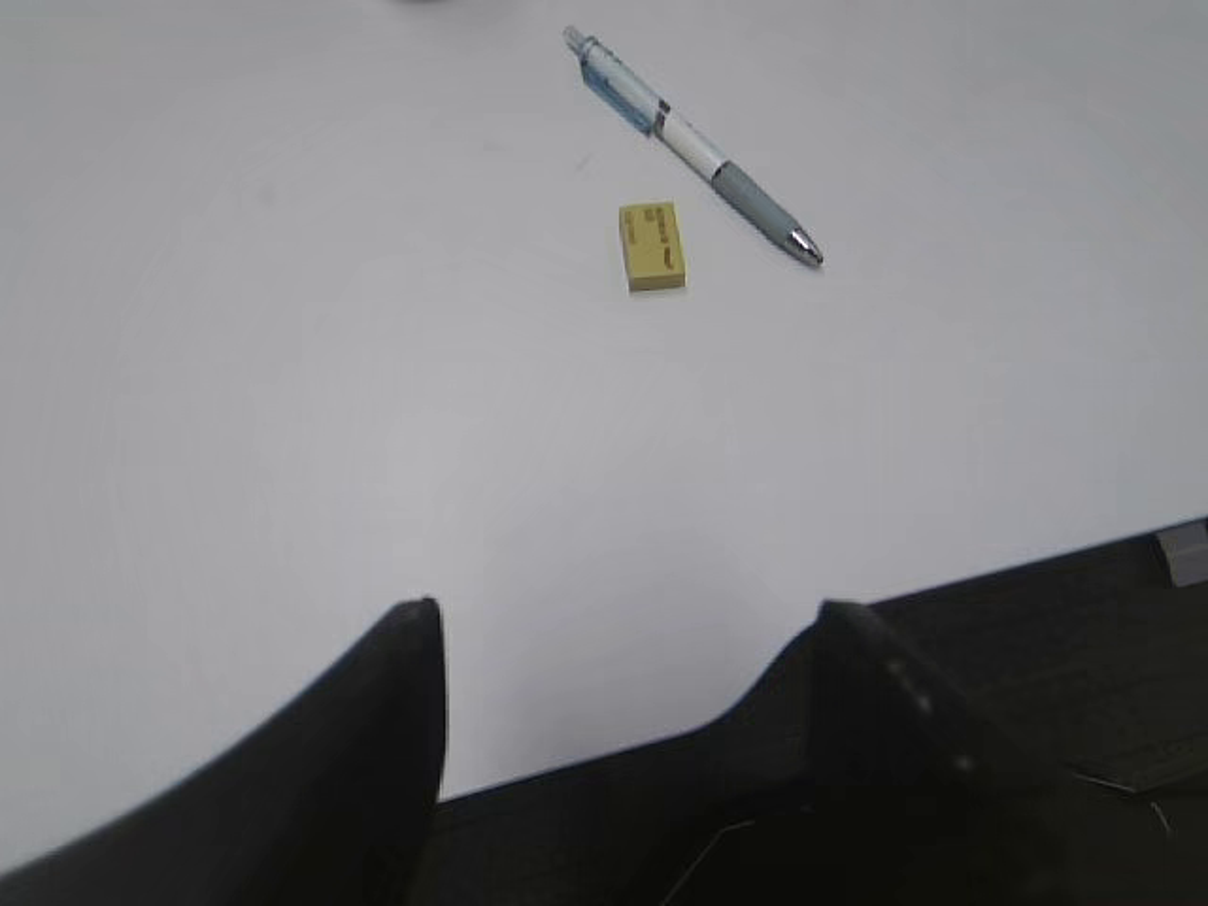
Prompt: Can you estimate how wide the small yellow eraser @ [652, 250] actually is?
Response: approx. 0.9 in

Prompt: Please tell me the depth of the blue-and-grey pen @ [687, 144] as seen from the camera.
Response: approx. 14.8 in

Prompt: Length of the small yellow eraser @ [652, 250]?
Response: approx. 1.3 in

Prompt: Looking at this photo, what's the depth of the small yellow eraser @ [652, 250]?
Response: approx. 13.9 in

